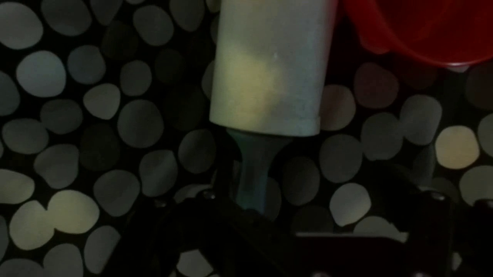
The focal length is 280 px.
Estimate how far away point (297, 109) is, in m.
0.138
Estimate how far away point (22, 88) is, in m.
0.153
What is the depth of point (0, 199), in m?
0.169
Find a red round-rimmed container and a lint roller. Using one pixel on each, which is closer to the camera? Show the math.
Red round-rimmed container: at (423, 30), depth ≈ 16.1 cm
Lint roller: at (270, 77), depth ≈ 13.3 cm
Depths: 13.3 < 16.1
Closer: lint roller
